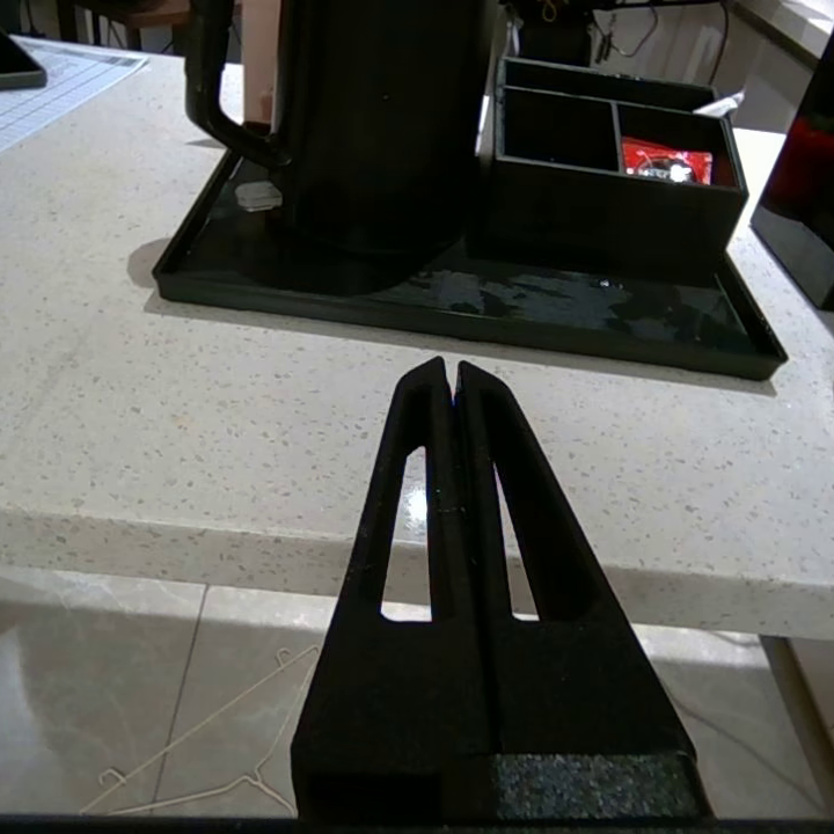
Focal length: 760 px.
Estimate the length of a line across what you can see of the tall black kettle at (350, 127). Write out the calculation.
True size ≈ 16.3 cm
Edge pixels: (202, 127), (477, 127)
Apparent size = 477 − 202 = 275 px
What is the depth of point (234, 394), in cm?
36.5
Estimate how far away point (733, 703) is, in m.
1.229
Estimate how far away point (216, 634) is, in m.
1.271
